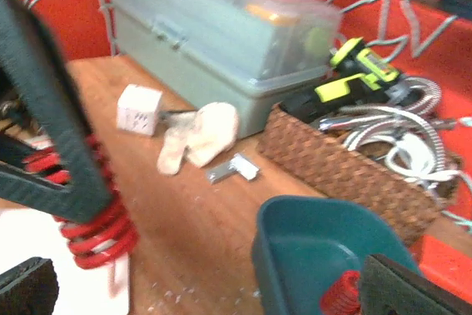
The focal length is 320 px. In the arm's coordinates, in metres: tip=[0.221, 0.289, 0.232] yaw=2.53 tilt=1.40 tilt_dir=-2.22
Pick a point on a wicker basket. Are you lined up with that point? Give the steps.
Wicker basket: pixel (358, 168)
Going straight down, the gripper lands: below the picture
Error right in the picture ≈ 0.233 m
Error up in the picture ≈ 0.284 m
Picture right, in the arm's axes = (cos(yaw), sin(yaw)) = (cos(2.53), sin(2.53)) = (-0.819, 0.574)
Picture up, in the arm's axes = (-sin(yaw), cos(yaw)) = (-0.574, -0.819)
Move = error right × picture right + error up × picture up = 0.233 × (-0.819, 0.574) + 0.284 × (-0.574, -0.819) = (-0.354, -0.099) m
Target = tip + move = (0.221, 0.289) + (-0.354, -0.099) = (-0.133, 0.190) m
Length of the move = √((-0.354)² + (-0.099)²) = 0.368 m
Lined up (within 0.02 m)? 0.368 ≥ 0.02, so no
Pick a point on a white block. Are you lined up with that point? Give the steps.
White block: pixel (139, 111)
Going straight down, the gripper lands: below the picture
Error right in the picture ≈ -0.072 m
Error up in the picture ≈ 0.365 m
Picture right, in the arm's axes = (cos(yaw), sin(yaw)) = (cos(2.53), sin(2.53)) = (-0.819, 0.574)
Picture up, in the arm's axes = (-sin(yaw), cos(yaw)) = (-0.574, -0.819)
Move = error right × picture right + error up × picture up = -0.072 × (-0.819, 0.574) + 0.365 × (-0.574, -0.819) = (-0.151, -0.340) m
Target = tip + move = (0.221, 0.289) + (-0.151, -0.340) = (0.070, -0.051) m
Length of the move = √((-0.151)² + (-0.340)²) = 0.372 m
Lined up (within 0.02 m)? 0.372 ≥ 0.02, so no
